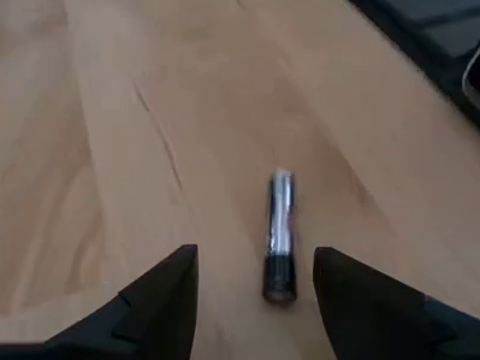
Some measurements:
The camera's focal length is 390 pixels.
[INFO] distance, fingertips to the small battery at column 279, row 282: 1.2 centimeters.
